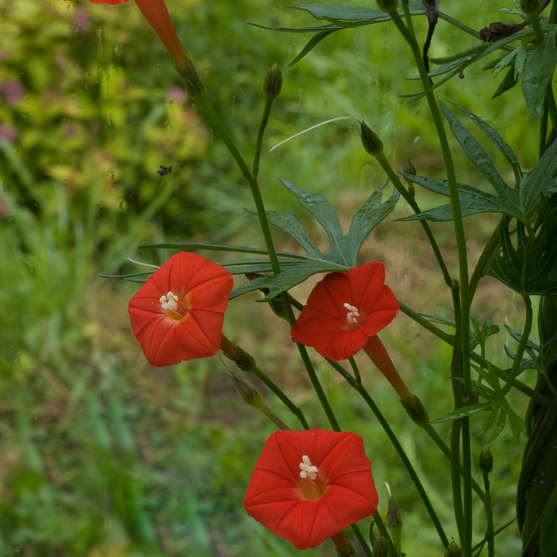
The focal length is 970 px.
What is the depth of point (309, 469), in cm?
18.3
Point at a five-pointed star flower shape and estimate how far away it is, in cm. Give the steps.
Position in the image: (312, 485)
Endpoints: (244, 505), (370, 468)
Span in pixels = √((370 - 244)² + (505 - 468)²) = 131 px
Physical span ≈ 2.5 cm
Depth = focal length · physical span / span in pixels = 970 · 2.5 / 131 = 18.5 cm
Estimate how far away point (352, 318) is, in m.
0.19
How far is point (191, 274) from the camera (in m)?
0.19
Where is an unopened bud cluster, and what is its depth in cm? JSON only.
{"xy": [272, 82], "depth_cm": 18.7}
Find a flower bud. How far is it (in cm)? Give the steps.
Position in the image: (394, 524)
Endpoints: (390, 497), (399, 552)
Span in pixels = √((399 - 390)² + (552 - 497)²) = 56 px
Physical span ≈ 1.3 cm
Depth = focal length · physical span / span in pixels = 970 · 1.3 / 56 = 22.5 cm
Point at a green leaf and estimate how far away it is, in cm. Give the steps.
Position in the image: (334, 233)
Endpoints: (230, 298), (396, 191)
Span in pixels = √((396 - 230)² + (298 - 191)²) = 197 px
Physical span ≈ 4.2 cm
Depth = focal length · physical span / span in pixels = 970 · 4.2 / 197 = 20.7 cm
